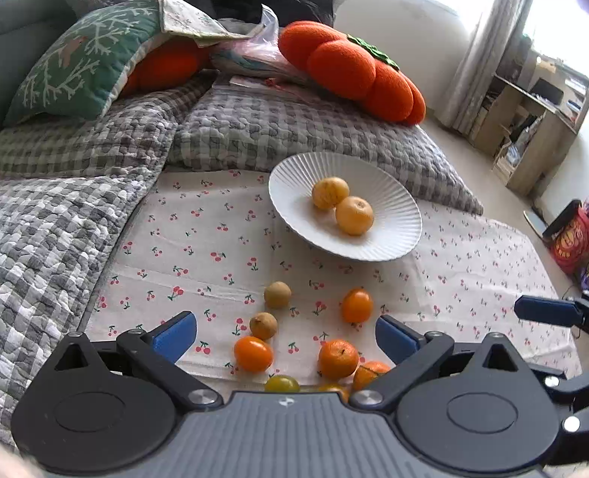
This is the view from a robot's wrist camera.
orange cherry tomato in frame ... yes
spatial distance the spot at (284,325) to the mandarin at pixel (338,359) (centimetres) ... 6.8
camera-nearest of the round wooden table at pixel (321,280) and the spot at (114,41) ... round wooden table not visible
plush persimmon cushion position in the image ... (351,69)
